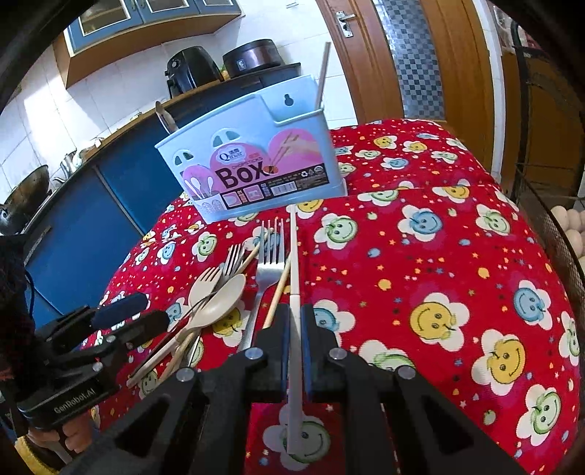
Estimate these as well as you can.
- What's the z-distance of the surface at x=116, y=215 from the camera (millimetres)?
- about 505 millimetres
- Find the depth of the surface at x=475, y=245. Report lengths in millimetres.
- about 128 millimetres
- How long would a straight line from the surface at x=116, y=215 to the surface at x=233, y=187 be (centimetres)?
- about 53.3 centimetres
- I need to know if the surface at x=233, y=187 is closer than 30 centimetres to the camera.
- yes
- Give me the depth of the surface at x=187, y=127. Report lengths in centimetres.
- about 18.4 centimetres
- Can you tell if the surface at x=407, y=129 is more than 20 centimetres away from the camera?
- yes
